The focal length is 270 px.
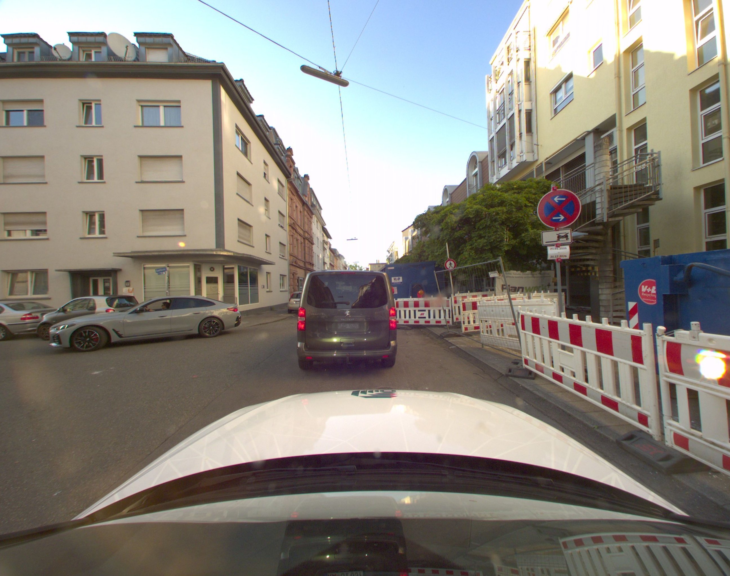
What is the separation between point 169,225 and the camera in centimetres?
1386

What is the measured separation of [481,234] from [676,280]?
6033 mm

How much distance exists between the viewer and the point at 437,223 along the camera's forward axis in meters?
10.6

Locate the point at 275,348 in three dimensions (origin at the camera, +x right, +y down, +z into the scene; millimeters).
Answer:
(-2433, 1573, 6995)

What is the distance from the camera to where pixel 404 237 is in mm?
59106

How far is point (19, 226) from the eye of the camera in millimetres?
13547

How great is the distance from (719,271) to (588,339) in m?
1.47

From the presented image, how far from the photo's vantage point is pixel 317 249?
43587 mm

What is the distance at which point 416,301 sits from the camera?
406 inches

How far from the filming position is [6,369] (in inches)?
236

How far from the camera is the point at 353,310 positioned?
4.83 m

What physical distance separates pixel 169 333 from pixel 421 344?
7698 millimetres

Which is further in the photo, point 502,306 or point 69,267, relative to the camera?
point 69,267

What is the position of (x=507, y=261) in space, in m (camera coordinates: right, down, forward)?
(4.68, -0.83, 9.30)

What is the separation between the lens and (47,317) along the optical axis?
9.69 metres

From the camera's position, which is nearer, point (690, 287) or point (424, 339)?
point (690, 287)

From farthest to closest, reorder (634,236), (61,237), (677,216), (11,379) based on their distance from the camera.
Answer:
(61,237) → (634,236) → (677,216) → (11,379)

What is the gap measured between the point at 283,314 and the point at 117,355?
10108 millimetres

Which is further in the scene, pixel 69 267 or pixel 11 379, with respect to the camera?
pixel 69 267

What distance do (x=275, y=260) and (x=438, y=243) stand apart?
1575 centimetres

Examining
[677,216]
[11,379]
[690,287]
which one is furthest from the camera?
[677,216]

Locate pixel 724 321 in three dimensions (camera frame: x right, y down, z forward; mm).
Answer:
(3727, 367, 2869)

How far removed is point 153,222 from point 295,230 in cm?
1562
